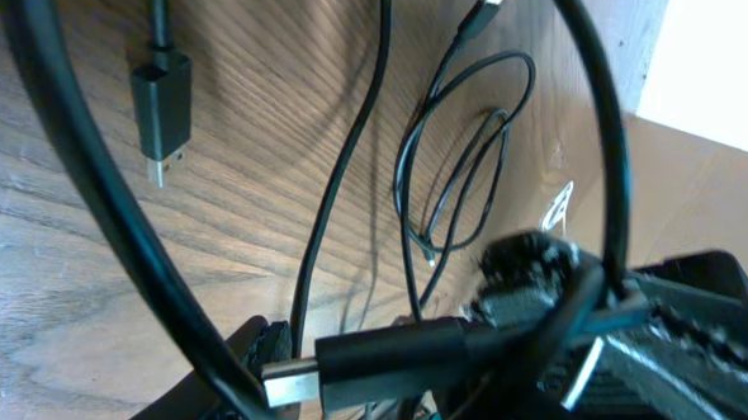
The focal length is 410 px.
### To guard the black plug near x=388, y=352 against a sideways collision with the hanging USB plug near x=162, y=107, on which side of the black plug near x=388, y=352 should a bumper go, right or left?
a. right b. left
b

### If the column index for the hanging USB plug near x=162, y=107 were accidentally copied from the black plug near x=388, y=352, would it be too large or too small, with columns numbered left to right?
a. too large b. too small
a

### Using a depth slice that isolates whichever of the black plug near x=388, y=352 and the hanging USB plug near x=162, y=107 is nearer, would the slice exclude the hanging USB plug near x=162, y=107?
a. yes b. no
a

